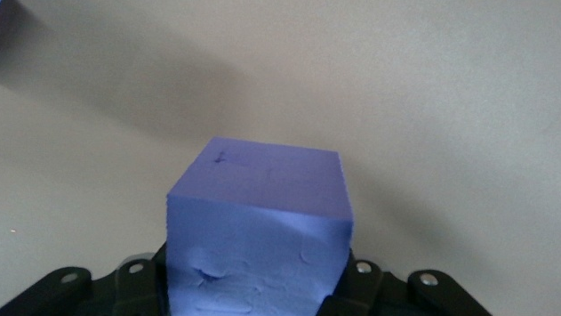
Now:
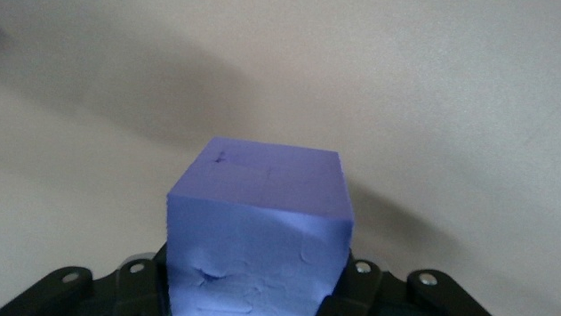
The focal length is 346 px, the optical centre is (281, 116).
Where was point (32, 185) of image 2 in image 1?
[65, 172]
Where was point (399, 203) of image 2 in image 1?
[420, 191]
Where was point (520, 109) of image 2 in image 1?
[539, 100]
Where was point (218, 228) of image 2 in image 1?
moved
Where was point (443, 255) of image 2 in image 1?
[461, 243]
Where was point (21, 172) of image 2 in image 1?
[56, 159]
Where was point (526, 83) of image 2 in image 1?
[545, 74]
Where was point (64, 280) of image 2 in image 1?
on the gripper
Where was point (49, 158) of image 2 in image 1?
[82, 146]
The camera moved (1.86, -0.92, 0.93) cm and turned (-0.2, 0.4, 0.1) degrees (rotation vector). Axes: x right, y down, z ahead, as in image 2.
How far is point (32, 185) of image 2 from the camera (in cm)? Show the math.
Match in image 1: (65, 172)
Lens distortion: small
Without the rotation = (65, 172) rotated by (0.2, -0.4, -0.1) degrees = (62, 171)
Disparity in x = 62 - 32 = 30 px
Pixels from centre = 62 - 281 = -219 px
Depth = (focal length * move right - pixels from centre * move ahead) / disparity = (346 * 1.86 - (-219) * 0.93) / 30 = (643.56 - (-203.67)) / 30 = 847.23 / 30 = 28.2 cm
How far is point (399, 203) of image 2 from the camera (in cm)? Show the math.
Match in image 1: (420, 191)
Lens distortion: small
Without the rotation = (420, 191) rotated by (0.2, -0.4, -0.1) degrees = (417, 189)
Disparity in x = 417 - 399 = 18 px
Pixels from centre = 417 - 281 = 136 px
Depth = (focal length * move right - pixels from centre * move ahead) / disparity = (346 * 1.86 - 136 * 0.93) / 18 = (643.56 - 126.48) / 18 = 517.08 / 18 = 28.7 cm
